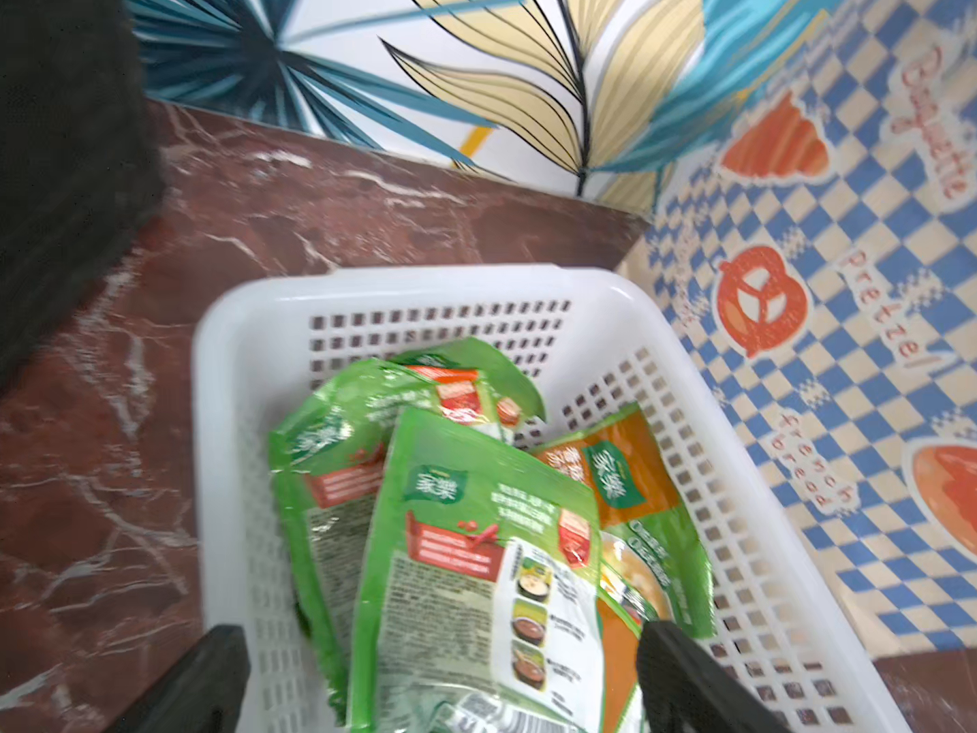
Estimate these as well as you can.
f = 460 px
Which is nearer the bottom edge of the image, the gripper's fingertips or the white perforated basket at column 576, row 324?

The gripper's fingertips are nearer the bottom of the image than the white perforated basket at column 576, row 324.

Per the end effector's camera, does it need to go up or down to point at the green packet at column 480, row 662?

It's down.

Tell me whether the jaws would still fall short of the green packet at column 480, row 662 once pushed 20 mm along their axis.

yes

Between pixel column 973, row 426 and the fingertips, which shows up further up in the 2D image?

In the 2D image, pixel column 973, row 426 appears further up.

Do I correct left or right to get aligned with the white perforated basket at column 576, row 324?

Easy: right.

